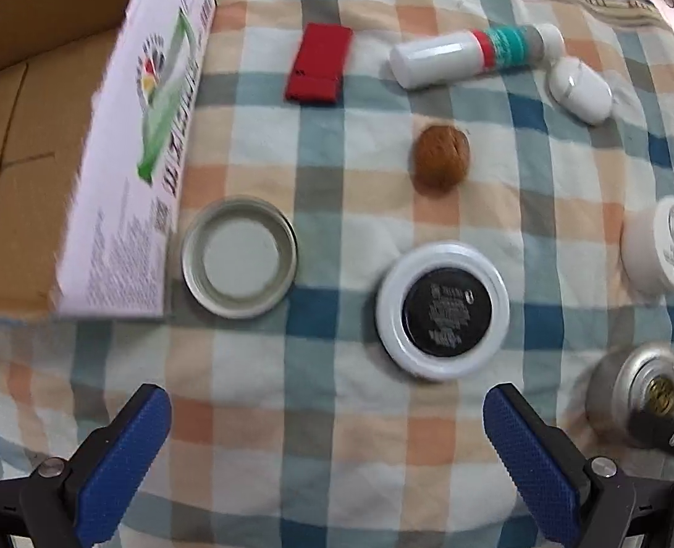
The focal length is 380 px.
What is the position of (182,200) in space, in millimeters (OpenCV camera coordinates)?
(-95, -45, 216)

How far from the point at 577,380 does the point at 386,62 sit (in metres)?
0.249

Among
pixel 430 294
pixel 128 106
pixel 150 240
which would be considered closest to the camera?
pixel 128 106

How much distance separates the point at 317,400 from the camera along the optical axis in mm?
204

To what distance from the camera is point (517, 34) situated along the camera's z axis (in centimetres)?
21.1

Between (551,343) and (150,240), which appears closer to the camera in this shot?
(150,240)

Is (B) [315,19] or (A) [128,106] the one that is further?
(B) [315,19]

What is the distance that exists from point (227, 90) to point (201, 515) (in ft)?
0.909

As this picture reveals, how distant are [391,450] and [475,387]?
2.42 inches

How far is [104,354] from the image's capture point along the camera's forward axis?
0.663 ft

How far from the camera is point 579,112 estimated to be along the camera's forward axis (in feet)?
0.729

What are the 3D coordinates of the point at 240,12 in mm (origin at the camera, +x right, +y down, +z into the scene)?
(-72, -200, 232)

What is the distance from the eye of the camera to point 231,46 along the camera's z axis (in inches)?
8.99

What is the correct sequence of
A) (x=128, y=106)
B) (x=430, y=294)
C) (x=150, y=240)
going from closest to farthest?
(x=128, y=106), (x=150, y=240), (x=430, y=294)

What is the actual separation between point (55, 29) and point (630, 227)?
19.35 inches

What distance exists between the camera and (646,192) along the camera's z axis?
216 mm

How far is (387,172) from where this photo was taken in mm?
220

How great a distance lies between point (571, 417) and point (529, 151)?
0.180 metres

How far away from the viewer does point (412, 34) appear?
22.9cm

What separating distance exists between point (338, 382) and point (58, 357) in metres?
0.189

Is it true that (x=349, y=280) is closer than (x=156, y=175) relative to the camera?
No

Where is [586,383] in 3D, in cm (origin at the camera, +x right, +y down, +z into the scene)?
(16.8, 7.3, 20.6)

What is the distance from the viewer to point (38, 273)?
208 mm
